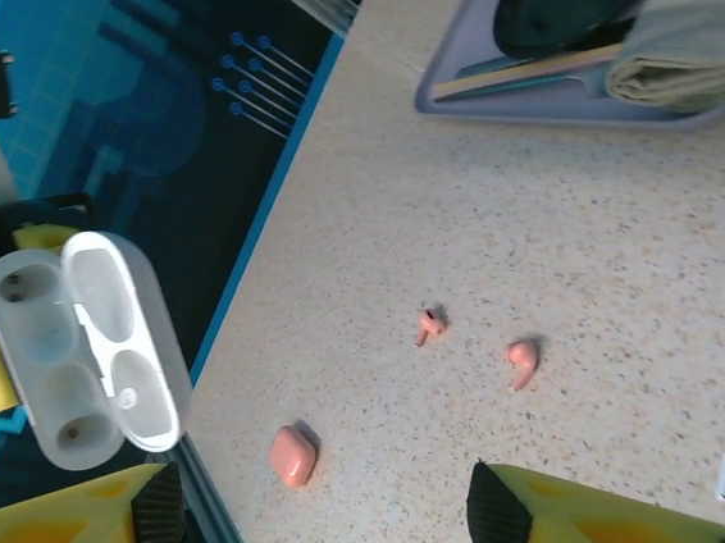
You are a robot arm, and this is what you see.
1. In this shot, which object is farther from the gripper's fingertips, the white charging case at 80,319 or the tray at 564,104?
The tray
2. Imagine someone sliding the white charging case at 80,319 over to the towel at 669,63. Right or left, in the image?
Right
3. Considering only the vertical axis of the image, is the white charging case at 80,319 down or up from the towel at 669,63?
Down
